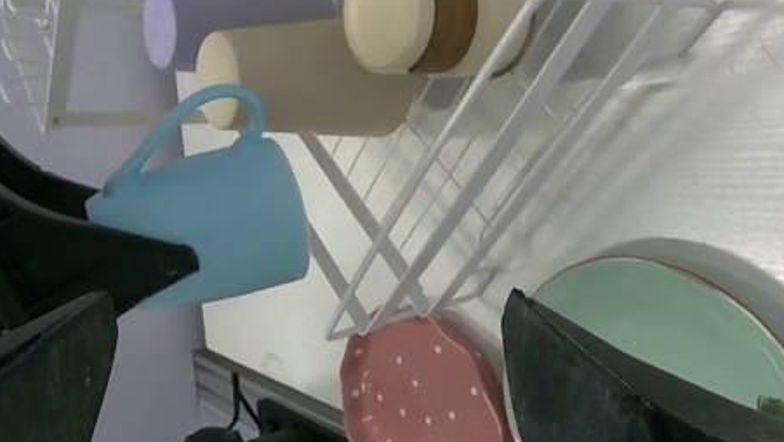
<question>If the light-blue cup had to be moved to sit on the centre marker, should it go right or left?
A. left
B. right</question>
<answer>B</answer>
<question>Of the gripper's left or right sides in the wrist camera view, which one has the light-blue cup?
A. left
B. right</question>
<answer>A</answer>
